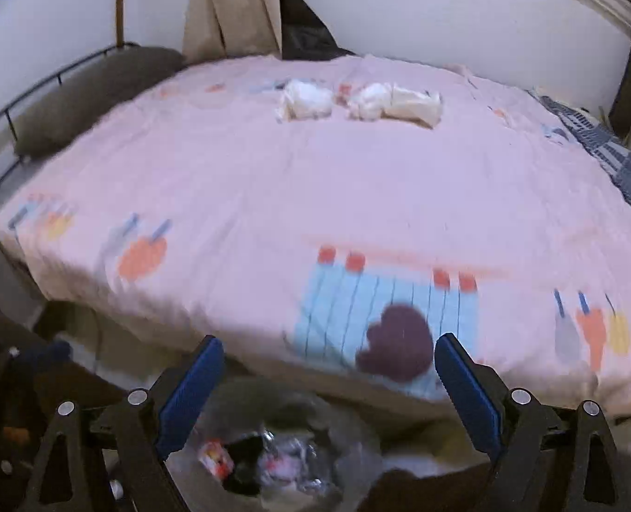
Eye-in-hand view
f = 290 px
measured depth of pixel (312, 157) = 288 millimeters
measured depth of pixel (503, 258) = 191 millimeters
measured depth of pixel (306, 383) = 191 millimeters
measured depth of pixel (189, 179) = 275 millimeters
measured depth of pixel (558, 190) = 257 millimeters
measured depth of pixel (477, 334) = 154 millimeters
